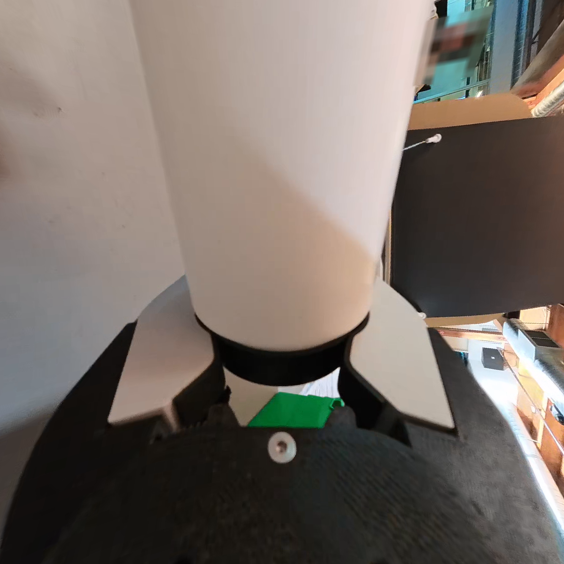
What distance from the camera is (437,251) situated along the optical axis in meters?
0.374

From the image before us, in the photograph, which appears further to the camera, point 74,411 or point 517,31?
point 517,31

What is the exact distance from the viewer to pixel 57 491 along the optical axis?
4.7cm

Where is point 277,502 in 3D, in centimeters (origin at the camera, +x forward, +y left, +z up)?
(4.3, 0.1, -4.0)

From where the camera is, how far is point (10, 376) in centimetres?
12.9

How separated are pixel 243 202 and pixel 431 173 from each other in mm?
400

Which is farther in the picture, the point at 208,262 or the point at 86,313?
the point at 86,313

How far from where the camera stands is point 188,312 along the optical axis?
0.305ft

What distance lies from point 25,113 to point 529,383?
7.019 metres

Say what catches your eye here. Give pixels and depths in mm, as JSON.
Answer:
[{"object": "bottle", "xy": [275, 151], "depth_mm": 49}, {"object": "black cap", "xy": [280, 364], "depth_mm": 79}]

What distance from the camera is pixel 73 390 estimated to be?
2.55 inches

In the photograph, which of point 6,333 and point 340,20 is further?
point 6,333

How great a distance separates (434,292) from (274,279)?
1.343 ft

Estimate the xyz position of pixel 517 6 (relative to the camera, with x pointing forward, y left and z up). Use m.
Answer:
(4.389, -4.368, 5.105)

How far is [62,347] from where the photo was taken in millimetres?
148

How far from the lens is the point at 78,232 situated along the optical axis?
0.504 feet

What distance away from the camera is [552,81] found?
12.418ft

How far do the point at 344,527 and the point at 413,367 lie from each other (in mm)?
47
